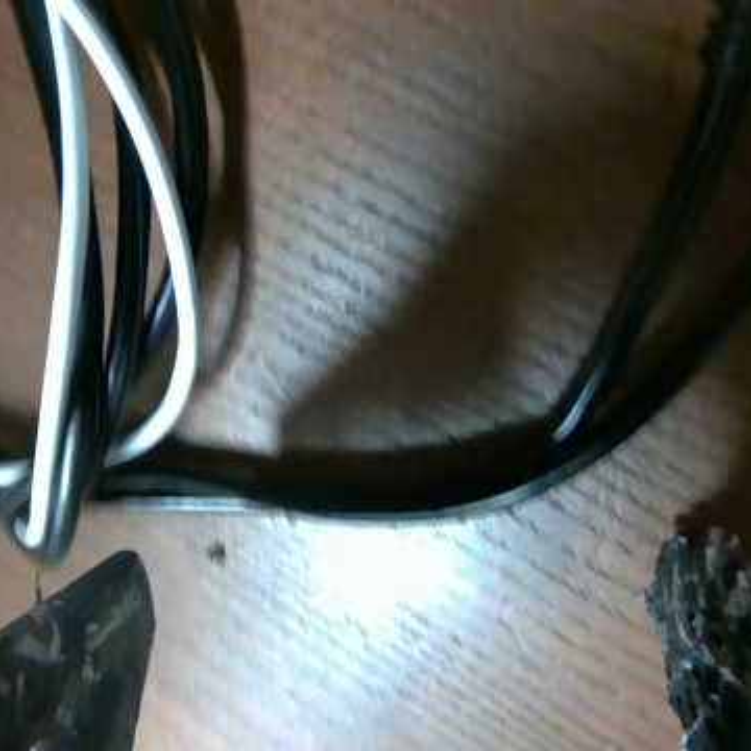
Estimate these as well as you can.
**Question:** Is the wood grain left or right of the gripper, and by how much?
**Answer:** right by 10 mm

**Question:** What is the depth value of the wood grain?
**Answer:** 84 mm

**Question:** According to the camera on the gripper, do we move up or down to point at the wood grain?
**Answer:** up

